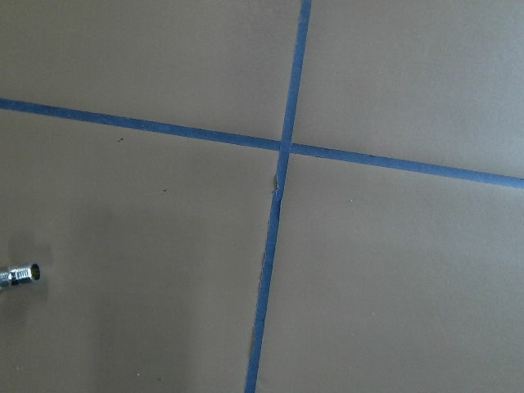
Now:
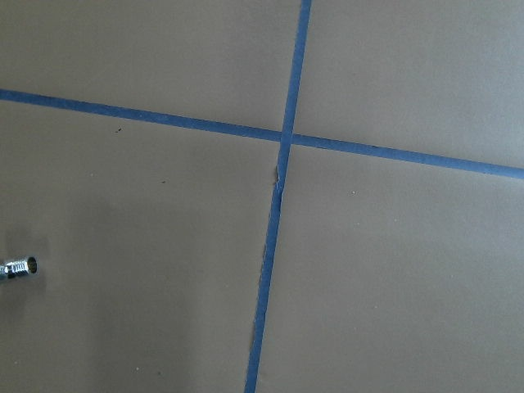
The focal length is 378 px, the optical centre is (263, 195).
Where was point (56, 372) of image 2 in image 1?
[58, 378]
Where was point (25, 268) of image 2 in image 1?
[29, 275]
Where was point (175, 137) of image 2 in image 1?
[176, 146]
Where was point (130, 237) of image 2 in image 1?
[132, 245]
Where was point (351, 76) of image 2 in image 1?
[348, 87]
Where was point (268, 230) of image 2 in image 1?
[268, 237]
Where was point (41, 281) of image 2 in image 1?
[43, 288]
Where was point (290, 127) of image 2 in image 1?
[289, 136]
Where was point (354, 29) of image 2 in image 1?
[351, 41]
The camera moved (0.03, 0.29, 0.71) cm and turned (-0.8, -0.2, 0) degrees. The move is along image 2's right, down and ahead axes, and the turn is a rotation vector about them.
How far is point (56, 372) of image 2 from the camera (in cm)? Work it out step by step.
Match in image 1: (58, 378)
Lens distortion: small
Corrected for the turn = (58, 378) rotated by (0.8, 0.2, 0) degrees = (61, 371)
Shift in x = 61 − 56 = 5 px, too small to triangulate
Depth by eye ≈ 34.7 cm
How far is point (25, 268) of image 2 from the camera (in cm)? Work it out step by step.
Match in image 1: (29, 275)
Lens distortion: small
Corrected for the turn = (29, 275) rotated by (0.8, 0.2, 0) degrees = (31, 269)
Shift in x = 31 − 25 = 6 px, too small to triangulate
Depth by eye ≈ 31.7 cm
